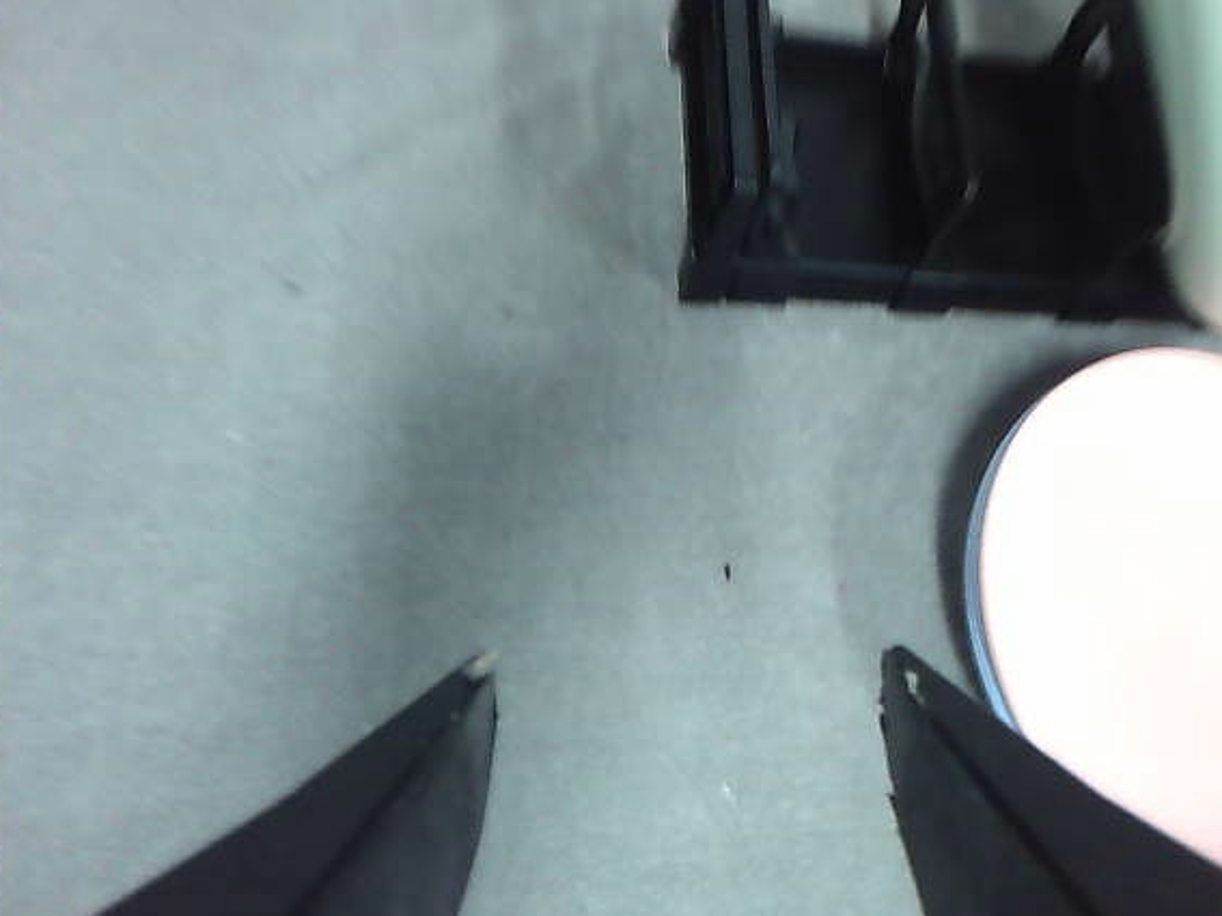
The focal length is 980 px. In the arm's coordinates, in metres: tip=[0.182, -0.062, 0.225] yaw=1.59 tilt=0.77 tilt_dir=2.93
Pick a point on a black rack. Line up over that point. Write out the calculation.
Black rack: pixel (901, 171)
Spot straight below the gripper: (555, 783)
Offset right in the picture ≈ 0.127 m
Offset up in the picture ≈ 0.235 m
Picture right, in the arm's axes = (cos(yaw), sin(yaw)) = (cos(1.59), sin(1.59)) = (-0.019, 1.000)
Picture up, in the arm's axes = (-sin(yaw), cos(yaw)) = (-1.000, -0.019)
Move = offset right × picture right + offset up × picture up = 0.127 × (-0.019, 1.000) + 0.235 × (-1.000, -0.019) = (-0.237, 0.123) m
Goal = tip + move = (0.182, -0.062) + (-0.237, 0.123) = (-0.055, 0.061) m
Length of the move = √((-0.237)² + 0.123²) = 0.267 m
Lined up to begin with (within 0.02 m)? 0.267 ≥ 0.02, so no
